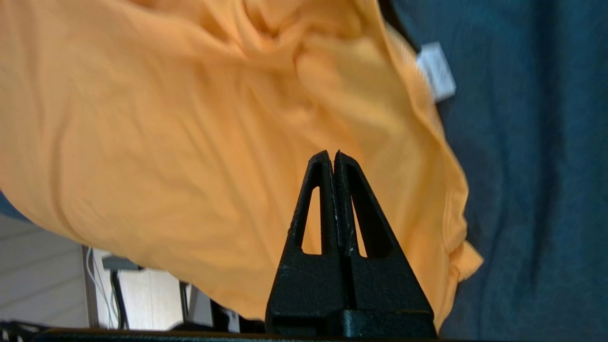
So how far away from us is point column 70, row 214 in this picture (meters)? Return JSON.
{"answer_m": 0.363}
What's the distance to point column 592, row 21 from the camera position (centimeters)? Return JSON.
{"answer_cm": 13.9}
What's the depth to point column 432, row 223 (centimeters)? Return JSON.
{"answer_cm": 18.6}
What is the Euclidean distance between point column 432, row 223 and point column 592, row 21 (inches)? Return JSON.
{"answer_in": 4.8}
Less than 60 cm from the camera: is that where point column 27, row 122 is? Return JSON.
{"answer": true}
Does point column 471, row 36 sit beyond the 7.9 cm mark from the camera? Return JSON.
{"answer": true}
